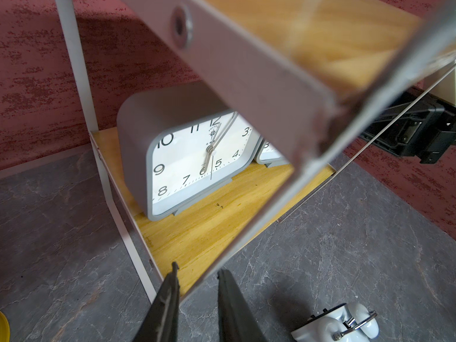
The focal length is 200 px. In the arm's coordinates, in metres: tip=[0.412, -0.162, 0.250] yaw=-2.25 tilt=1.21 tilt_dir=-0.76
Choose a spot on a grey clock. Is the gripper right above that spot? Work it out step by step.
Grey clock: pixel (189, 144)
Where the gripper would land: (161, 330)
Error right in the image ≈ -0.007 m, after correcting for the viewing angle (in raw pixels, the point is right of the landing spot)
Error up in the image ≈ 0.092 m
Image right, in the arm's axes = (cos(yaw), sin(yaw)) = (cos(-2.25), sin(-2.25)) = (-0.628, -0.778)
Image up, in the arm's axes = (-sin(yaw), cos(yaw)) = (0.778, -0.628)
Move = error right × image right + error up × image up = -0.007 × (-0.628, -0.778) + 0.092 × (0.778, -0.628) = (0.076, -0.052) m
New position = tip + move = (0.412, -0.162) + (0.076, -0.052) = (0.488, -0.214) m
Distance to move = √(0.076² + (-0.052)²) = 0.092 m
Lined up (within 0.02 m)? 0.092 ≥ 0.02, so no
